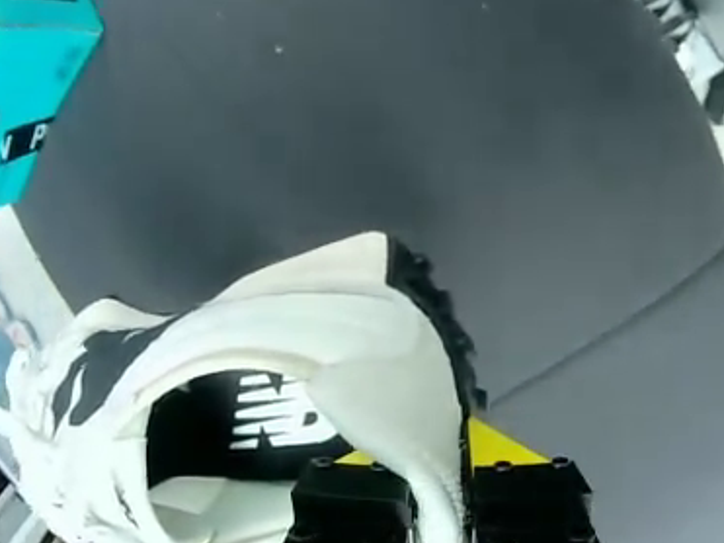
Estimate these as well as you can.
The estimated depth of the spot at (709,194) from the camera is 26 cm.
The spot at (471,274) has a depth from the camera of 33 cm.
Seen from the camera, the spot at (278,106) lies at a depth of 32 cm.
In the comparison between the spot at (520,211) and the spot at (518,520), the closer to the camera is the spot at (518,520).
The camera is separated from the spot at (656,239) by 29 cm.
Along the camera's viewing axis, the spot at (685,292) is 29 cm out.
